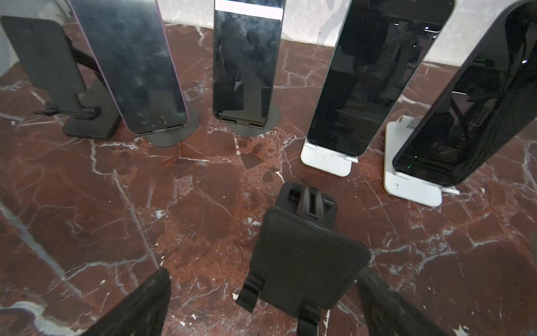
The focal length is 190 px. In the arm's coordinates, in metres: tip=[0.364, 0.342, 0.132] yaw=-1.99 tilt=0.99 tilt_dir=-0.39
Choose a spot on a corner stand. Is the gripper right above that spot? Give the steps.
Corner stand: pixel (165, 138)
Where the gripper would land: (266, 280)
Offset right in the picture ≈ -0.146 m
Offset up in the picture ≈ 0.168 m
Picture right, in the arm's axes = (cos(yaw), sin(yaw)) = (cos(-1.99), sin(-1.99)) = (-0.407, -0.913)
Picture up, in the arm's axes = (-sin(yaw), cos(yaw)) = (0.913, -0.407)
Move = offset right × picture right + offset up × picture up = -0.146 × (-0.407, -0.913) + 0.168 × (0.913, -0.407) = (0.213, 0.065) m
Goal = tip + move = (0.364, 0.342) + (0.213, 0.065) = (0.577, 0.407) m
Distance to move = √(0.213² + 0.065²) = 0.223 m
Lined up (within 0.02 m)? 0.223 ≥ 0.02, so no
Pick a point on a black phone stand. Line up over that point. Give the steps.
Black phone stand: pixel (306, 263)
Where the gripper would land: (266, 280)
Offset right in the picture ≈ 0.028 m
Offset up in the picture ≈ 0.009 m
Picture right, in the arm's axes = (cos(yaw), sin(yaw)) = (cos(-1.99), sin(-1.99)) = (-0.407, -0.913)
Picture up, in the arm's axes = (-sin(yaw), cos(yaw)) = (0.913, -0.407)
Move = offset right × picture right + offset up × picture up = 0.028 × (-0.407, -0.913) + 0.009 × (0.913, -0.407) = (-0.003, -0.029) m
Goal = tip + move = (0.364, 0.342) + (-0.003, -0.029) = (0.361, 0.313) m
Distance to move = √((-0.003)² + (-0.029)²) = 0.029 m
Already lined up (within 0.02 m)? 0.029 ≥ 0.02, so no
